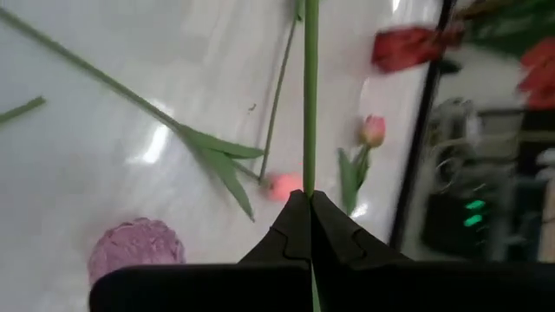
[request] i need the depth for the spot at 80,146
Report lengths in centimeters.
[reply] 19.9
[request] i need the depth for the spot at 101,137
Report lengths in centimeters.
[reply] 20.7
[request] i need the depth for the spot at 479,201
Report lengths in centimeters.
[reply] 246.2
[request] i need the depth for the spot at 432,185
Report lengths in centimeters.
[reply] 260.6
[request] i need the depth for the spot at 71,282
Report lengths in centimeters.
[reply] 19.9
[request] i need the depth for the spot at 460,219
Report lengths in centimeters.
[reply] 242.9
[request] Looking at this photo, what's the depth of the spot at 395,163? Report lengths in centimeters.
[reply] 49.1
